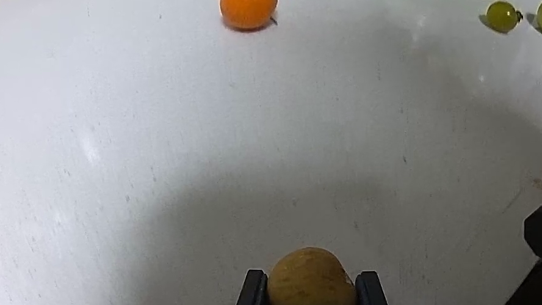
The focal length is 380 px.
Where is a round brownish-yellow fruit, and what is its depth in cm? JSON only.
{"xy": [311, 291], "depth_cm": 10.3}
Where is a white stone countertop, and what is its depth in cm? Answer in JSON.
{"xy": [84, 151], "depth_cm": 17.4}
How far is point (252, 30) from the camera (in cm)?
24.8
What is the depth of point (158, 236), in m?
0.150
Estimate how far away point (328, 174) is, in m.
0.176
